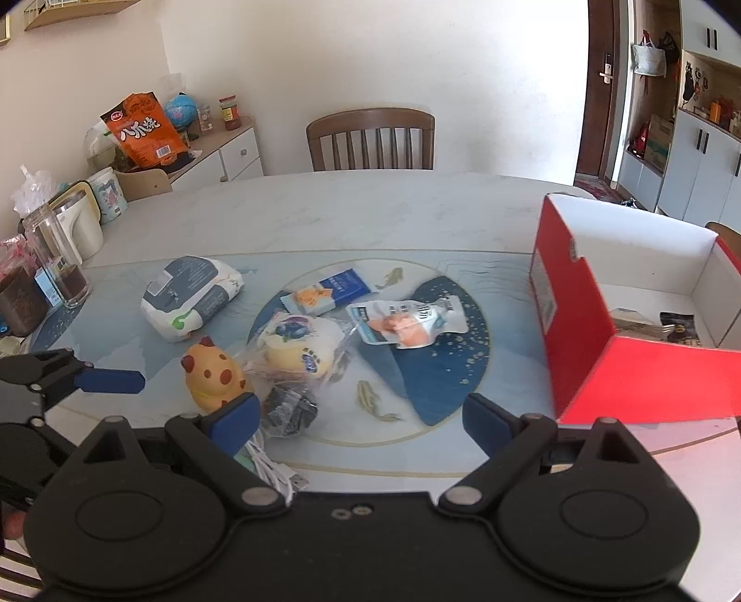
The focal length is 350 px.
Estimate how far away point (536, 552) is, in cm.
3.8
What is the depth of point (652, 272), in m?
0.330
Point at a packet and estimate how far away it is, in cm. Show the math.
Position in the image: (412, 324)
Endpoints: (357, 326), (466, 320)
Span in pixels = √((466 - 357)² + (326 - 320)²) = 109 px
Actual span ≈ 10.5 cm
Depth = focal length · actual span / span in pixels = 350 · 10.5 / 109 = 33.7 cm
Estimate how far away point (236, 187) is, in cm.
68.0
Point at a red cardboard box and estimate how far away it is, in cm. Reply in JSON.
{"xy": [600, 258], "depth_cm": 34.2}
